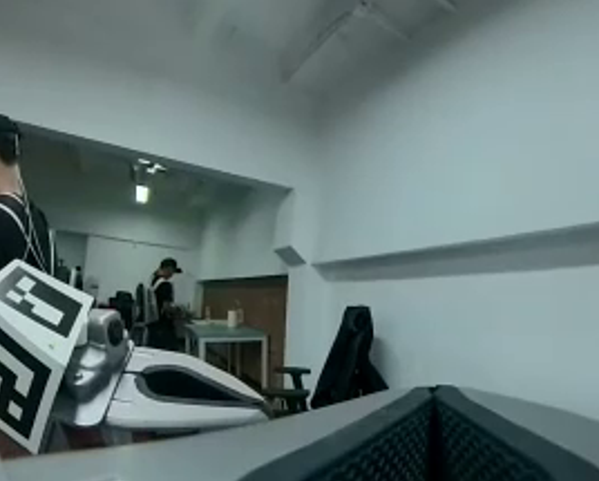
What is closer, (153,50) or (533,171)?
(533,171)

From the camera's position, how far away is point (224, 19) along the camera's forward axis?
8.488 ft

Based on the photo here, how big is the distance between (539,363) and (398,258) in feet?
3.56

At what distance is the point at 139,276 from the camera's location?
6.65m

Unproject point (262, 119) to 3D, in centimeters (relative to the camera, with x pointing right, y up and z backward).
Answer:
(-35.2, 102.3, -295.5)

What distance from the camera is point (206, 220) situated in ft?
23.41

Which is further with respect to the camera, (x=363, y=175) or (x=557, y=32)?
(x=363, y=175)

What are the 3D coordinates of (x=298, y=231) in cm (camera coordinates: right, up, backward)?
(-1.2, 7.3, -289.7)

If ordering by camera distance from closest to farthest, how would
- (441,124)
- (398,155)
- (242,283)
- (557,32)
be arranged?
(557,32), (441,124), (398,155), (242,283)

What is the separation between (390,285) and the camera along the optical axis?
6.873 feet

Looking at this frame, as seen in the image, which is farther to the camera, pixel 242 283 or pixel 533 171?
pixel 242 283

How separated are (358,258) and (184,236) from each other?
5515 mm

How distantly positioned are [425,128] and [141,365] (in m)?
1.87

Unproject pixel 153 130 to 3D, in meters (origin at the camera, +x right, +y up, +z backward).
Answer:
(-1.107, 0.773, -2.554)

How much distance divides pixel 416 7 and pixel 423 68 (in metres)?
0.45

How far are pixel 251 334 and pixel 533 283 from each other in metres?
3.36

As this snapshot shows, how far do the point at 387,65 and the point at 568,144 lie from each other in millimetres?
1627

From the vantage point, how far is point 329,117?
9.724ft

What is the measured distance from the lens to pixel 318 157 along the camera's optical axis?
3012 millimetres

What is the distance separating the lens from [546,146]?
3.498 ft

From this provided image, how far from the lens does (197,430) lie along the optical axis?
0.668ft

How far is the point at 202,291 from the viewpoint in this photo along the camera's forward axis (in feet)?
23.27

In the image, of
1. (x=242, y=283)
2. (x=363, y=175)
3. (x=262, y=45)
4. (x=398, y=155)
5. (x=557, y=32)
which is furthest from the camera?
(x=242, y=283)
